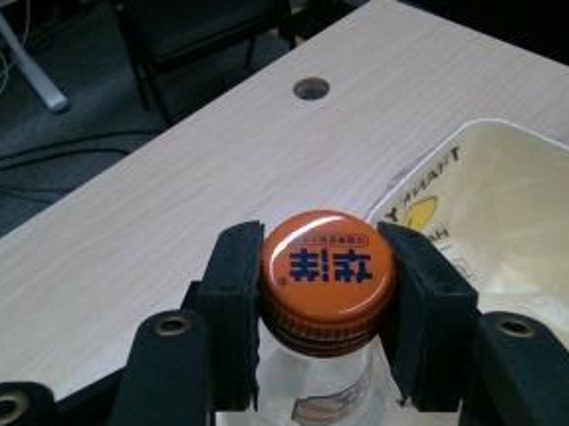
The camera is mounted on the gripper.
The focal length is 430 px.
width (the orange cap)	2.6 cm.
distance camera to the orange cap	9.0 cm.
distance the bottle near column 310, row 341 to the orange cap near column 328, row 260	1.7 cm.
